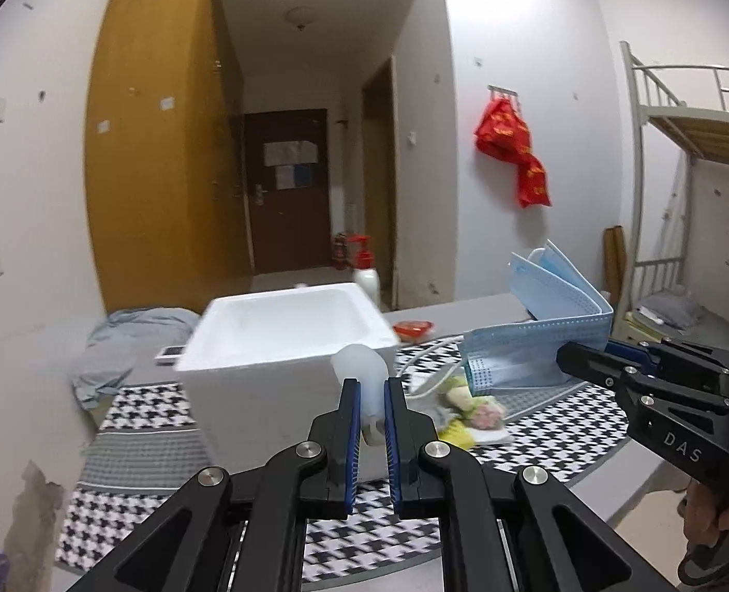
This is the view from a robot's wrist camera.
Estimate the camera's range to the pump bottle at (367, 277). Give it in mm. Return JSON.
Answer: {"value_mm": 498}
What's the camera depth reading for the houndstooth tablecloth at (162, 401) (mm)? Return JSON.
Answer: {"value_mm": 405}
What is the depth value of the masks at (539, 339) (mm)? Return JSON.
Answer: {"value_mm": 161}
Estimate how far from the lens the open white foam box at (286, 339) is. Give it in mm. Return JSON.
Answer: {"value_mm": 399}
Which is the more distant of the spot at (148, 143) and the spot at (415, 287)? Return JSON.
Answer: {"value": "spot at (415, 287)"}
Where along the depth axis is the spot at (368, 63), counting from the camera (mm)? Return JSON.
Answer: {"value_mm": 2344}
